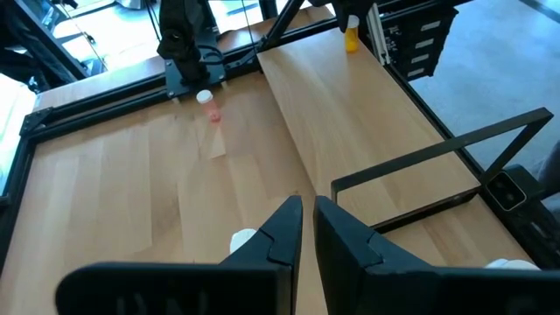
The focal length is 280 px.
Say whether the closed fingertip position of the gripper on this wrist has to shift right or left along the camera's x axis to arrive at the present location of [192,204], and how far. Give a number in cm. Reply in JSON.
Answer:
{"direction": "left", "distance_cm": 15.6}

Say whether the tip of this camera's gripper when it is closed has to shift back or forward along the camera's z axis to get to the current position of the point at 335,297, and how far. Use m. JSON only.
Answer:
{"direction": "back", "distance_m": 0.033}

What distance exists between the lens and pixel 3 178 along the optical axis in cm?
52.6

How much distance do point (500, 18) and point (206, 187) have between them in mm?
2244

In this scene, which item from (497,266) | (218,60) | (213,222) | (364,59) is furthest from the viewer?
(218,60)

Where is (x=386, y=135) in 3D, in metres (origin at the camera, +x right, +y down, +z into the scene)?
(0.155, -0.036, 0.421)

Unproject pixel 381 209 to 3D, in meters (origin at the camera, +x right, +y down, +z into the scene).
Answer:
(0.127, 0.064, 0.360)

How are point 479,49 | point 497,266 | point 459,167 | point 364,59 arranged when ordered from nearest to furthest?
point 497,266, point 459,167, point 364,59, point 479,49

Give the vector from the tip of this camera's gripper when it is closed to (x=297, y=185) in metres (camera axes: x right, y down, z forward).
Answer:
(0.015, 0.023, 0.339)

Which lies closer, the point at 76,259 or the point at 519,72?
the point at 76,259

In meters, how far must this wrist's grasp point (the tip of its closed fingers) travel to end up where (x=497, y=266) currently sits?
0.275

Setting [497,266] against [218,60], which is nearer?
[497,266]

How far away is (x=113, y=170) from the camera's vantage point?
526 millimetres

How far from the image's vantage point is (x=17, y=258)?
0.454 m

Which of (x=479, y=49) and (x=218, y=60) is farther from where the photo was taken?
(x=479, y=49)

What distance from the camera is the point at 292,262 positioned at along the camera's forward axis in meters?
0.060

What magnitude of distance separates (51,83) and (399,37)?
243.1 cm

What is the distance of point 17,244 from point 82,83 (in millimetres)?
392

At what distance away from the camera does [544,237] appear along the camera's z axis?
34.0cm

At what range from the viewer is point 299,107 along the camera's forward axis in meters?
0.484

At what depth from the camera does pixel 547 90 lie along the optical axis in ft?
4.705

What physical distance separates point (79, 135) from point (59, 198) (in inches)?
6.01

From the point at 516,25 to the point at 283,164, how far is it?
2.110 metres

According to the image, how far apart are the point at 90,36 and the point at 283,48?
113.24 inches

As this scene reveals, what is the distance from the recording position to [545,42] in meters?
1.625

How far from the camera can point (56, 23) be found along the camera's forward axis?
2215mm

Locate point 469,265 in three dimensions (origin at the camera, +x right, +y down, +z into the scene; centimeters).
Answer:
(23.2, 13.1, 34.7)
